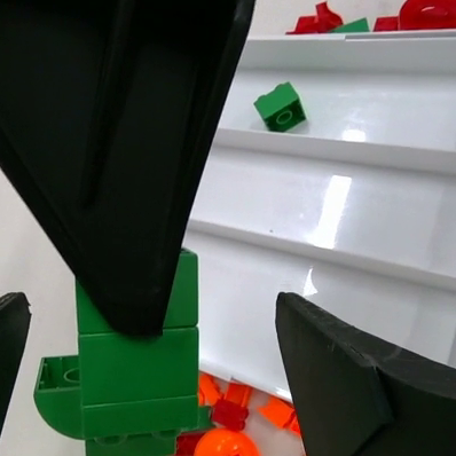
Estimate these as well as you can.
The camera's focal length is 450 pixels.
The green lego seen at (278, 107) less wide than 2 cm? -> No
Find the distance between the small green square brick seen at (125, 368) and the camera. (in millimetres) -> 123 mm
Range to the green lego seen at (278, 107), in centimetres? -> 35 cm
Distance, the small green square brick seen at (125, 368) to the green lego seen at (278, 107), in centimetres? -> 29 cm
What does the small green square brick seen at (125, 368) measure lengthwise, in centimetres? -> 3 cm
